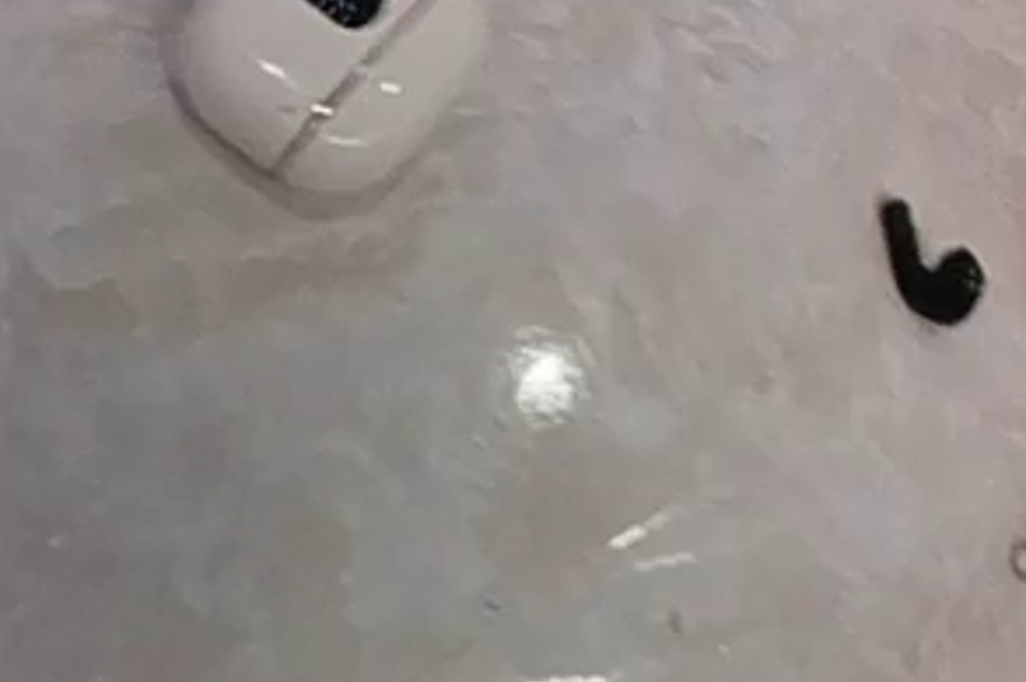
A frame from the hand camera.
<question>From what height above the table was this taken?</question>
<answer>The camera is at 7.4 inches.</answer>
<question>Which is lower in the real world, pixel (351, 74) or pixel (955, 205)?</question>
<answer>It's pixel (955, 205).</answer>
